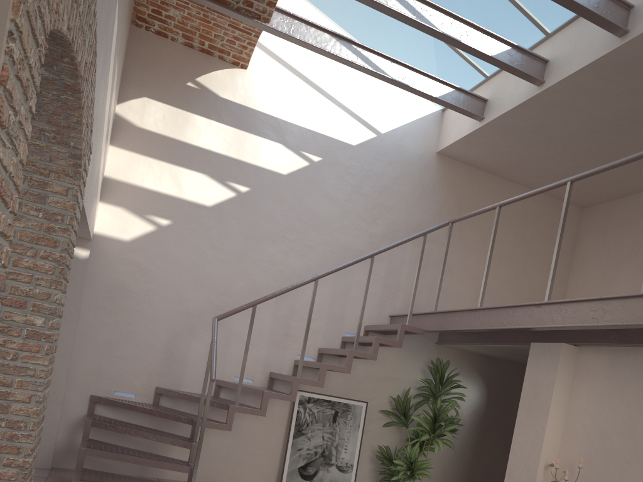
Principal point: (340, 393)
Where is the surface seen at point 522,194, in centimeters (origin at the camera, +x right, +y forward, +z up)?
(154, 484, 168)

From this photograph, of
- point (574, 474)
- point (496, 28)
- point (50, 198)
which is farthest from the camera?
point (496, 28)

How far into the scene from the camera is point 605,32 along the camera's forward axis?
451 centimetres

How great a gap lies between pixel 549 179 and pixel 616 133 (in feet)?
4.48

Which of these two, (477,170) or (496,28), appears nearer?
(496,28)

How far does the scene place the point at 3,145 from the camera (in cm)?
145

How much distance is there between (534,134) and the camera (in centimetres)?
594

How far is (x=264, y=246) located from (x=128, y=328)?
5.45 feet

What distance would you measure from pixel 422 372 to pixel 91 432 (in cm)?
380

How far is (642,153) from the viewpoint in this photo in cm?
373

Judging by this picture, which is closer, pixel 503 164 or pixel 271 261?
pixel 271 261

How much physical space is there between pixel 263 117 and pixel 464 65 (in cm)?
218

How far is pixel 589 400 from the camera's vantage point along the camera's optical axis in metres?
4.72

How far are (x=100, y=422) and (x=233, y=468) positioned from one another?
156 cm

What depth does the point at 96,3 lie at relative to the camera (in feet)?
8.79

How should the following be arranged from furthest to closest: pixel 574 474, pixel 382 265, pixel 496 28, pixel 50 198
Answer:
pixel 382 265 → pixel 496 28 → pixel 574 474 → pixel 50 198

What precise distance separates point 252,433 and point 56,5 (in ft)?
15.7

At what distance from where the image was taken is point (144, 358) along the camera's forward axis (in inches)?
229

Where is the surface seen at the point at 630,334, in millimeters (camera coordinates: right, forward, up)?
(2254, 4435, 458)

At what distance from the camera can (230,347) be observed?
6116 millimetres

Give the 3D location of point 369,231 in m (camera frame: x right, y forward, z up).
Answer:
(0.33, 6.59, 1.87)

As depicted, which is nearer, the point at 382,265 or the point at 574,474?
the point at 574,474

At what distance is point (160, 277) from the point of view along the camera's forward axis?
579cm
